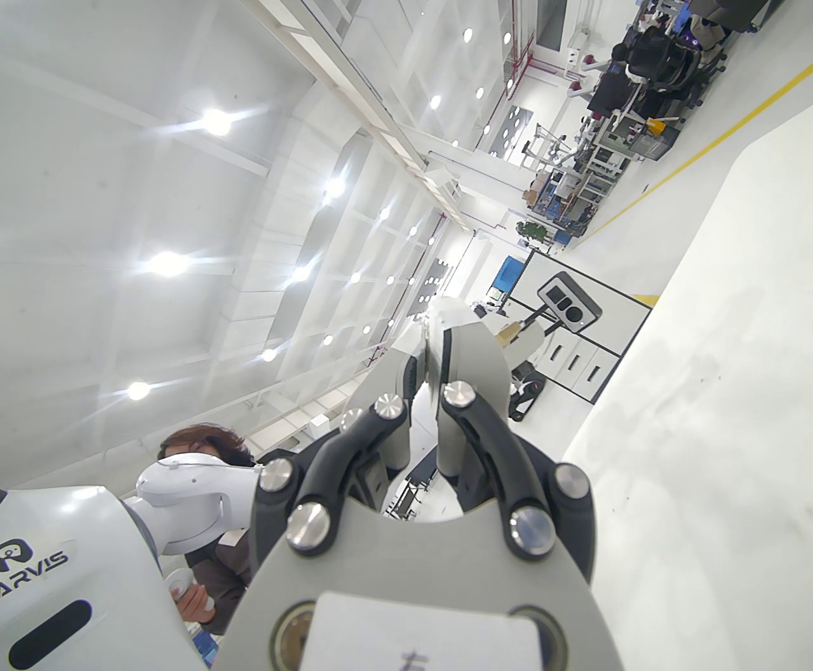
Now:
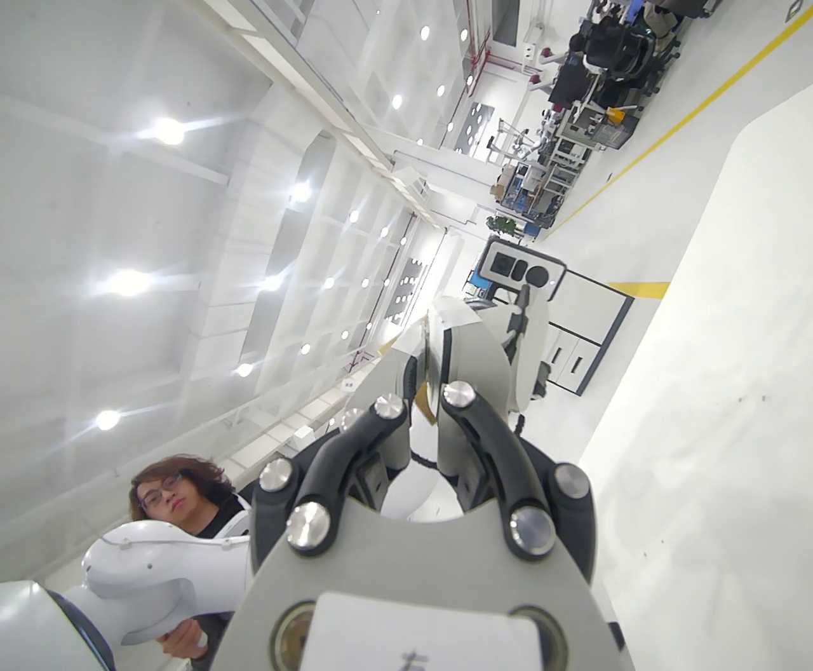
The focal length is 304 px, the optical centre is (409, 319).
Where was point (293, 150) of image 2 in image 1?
[330, 146]
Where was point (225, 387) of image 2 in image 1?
[249, 369]
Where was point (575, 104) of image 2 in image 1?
[615, 113]
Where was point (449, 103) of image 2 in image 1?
[487, 106]
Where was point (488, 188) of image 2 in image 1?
[520, 193]
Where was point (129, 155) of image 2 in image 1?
[179, 143]
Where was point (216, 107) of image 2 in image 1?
[261, 101]
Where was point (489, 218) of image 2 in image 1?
[519, 224]
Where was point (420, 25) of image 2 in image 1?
[463, 27]
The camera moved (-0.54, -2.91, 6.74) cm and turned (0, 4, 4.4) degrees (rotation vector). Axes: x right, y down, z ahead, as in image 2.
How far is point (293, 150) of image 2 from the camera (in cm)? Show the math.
Same point in image 1: (330, 146)
Lens distortion: small
Corrected for the turn = (330, 146) rotated by (0, -4, -4.4) degrees = (293, 150)
Shift in x = 293 − 293 = 0 px, too small to triangulate
Depth by eye ≈ 391.4 cm
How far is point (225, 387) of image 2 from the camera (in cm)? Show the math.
Same point in image 1: (249, 369)
Lens distortion: too large to triangulate
Depth by eye ≈ 468.9 cm
